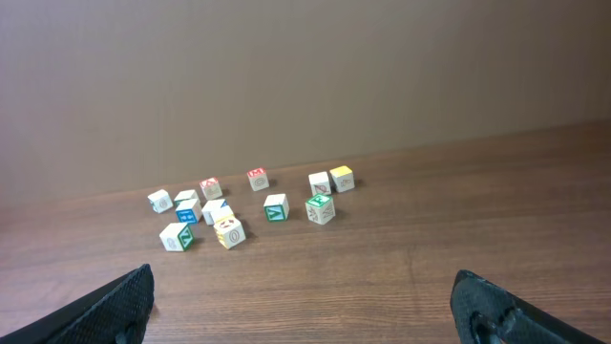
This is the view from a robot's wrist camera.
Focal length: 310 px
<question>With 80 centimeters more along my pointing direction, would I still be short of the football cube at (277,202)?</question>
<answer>No</answer>
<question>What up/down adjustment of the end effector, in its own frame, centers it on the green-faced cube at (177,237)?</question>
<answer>Down 19.3 centimeters</answer>
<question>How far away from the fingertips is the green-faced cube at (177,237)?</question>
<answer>38.7 centimeters</answer>
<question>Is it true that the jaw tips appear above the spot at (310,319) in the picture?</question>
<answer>Yes</answer>
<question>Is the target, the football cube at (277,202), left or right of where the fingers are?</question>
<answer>Left</answer>
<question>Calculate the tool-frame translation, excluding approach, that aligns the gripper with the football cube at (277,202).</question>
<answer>Left 4.0 centimeters, then down 16.3 centimeters</answer>
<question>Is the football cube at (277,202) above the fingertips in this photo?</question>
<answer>Yes</answer>
